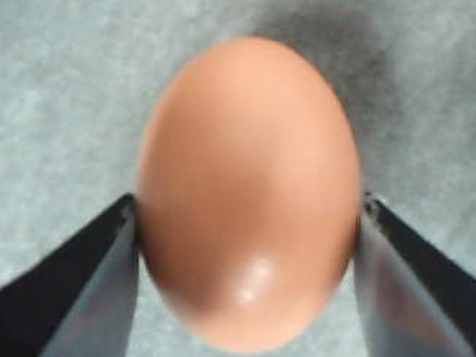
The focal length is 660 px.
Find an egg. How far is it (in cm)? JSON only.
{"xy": [249, 195], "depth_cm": 10.9}
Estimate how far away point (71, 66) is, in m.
0.15
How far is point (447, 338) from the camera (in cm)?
8.5
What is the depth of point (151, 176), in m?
0.12
